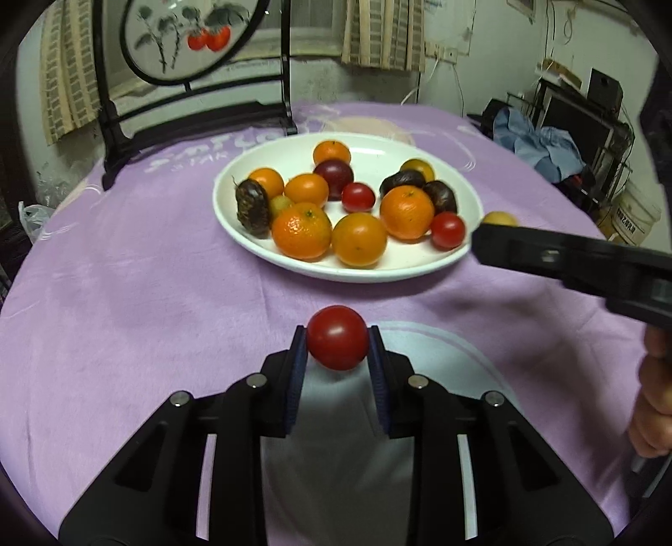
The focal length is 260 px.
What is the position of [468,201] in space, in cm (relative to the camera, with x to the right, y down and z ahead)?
(13.3, -6.6, 23.0)

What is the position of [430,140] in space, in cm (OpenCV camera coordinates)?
(16.2, -21.6, 38.4)

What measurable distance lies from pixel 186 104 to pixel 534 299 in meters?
1.178

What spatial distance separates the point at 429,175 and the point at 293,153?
0.541 ft

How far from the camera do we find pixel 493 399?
0.203ft

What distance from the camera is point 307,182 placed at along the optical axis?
0.208 m

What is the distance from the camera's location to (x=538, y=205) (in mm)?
281

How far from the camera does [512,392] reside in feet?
0.417

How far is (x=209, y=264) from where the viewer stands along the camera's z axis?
192 millimetres

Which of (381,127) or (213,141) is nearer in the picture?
(213,141)

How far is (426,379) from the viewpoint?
7.7 centimetres

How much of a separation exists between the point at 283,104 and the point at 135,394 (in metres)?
0.439

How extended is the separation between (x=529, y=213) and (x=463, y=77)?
117.0cm

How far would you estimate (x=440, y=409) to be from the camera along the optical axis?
0.062m

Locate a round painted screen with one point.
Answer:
[189,38]

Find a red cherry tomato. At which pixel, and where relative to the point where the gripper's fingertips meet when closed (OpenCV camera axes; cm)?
(338,336), offset (0.1, -0.6, -2.6)

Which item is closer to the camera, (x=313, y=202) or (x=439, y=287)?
(x=439, y=287)

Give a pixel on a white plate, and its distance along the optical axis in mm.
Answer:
(252,248), 155 mm

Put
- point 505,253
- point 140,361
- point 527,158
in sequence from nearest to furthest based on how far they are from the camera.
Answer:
point 505,253, point 140,361, point 527,158

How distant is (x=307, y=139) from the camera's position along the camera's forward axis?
0.305 m

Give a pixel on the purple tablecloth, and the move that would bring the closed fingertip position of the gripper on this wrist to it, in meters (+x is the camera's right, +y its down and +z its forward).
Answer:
[126, 293], offset (-0.176, -0.012, 0.033)
